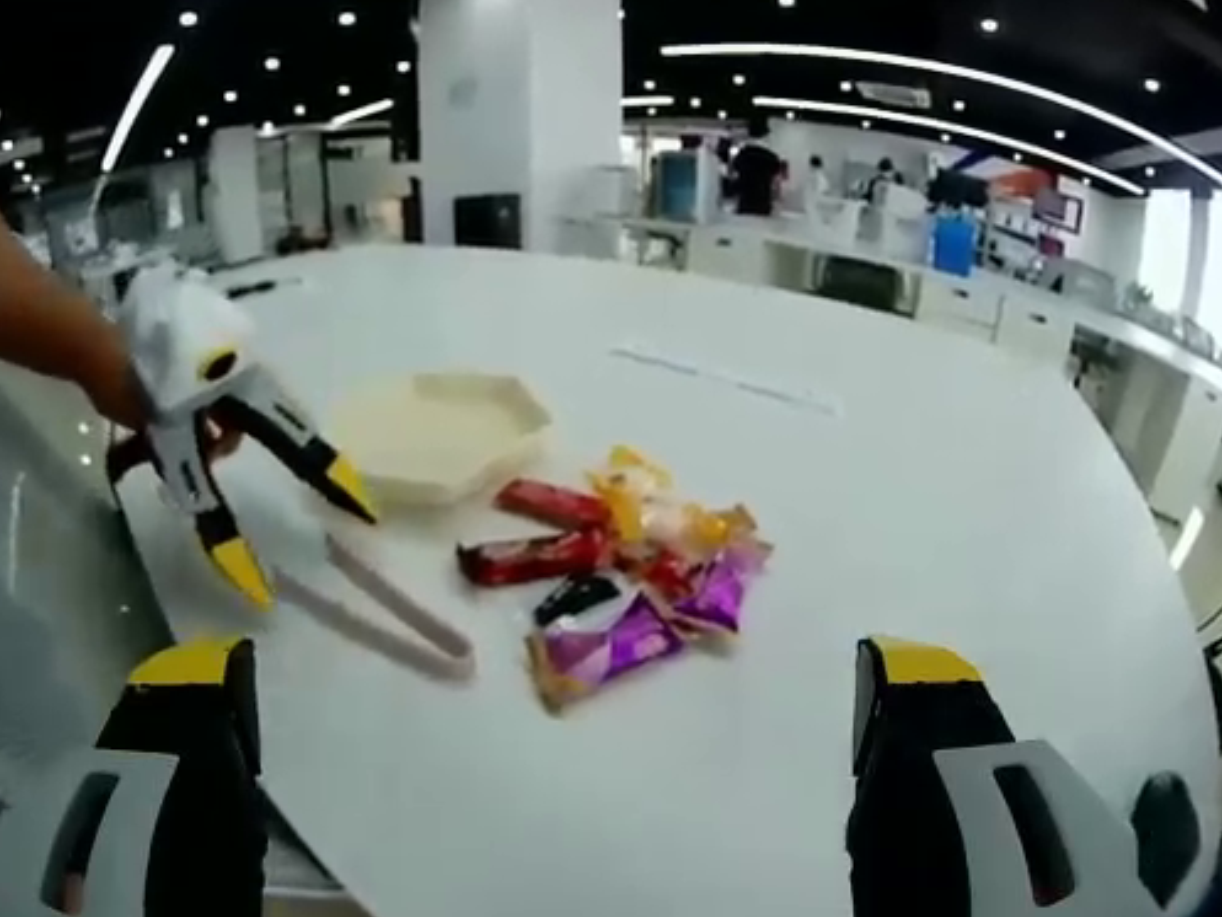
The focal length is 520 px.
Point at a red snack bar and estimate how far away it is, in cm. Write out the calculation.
Pixel: (495, 564)
Edge pixels: (460, 569), (609, 548)
Size in pixels = sqrt((609 - 460)^2 + (569 - 548)^2) = 150 px
Real size ≈ 9.1 cm
Depth = focal length * real size / size in pixels = 520 * 9.1 / 150 = 31.5 cm
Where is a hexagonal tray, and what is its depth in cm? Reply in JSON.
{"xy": [429, 438], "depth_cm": 45.8}
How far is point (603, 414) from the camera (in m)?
0.51
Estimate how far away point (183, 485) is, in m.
0.25
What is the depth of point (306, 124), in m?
5.03
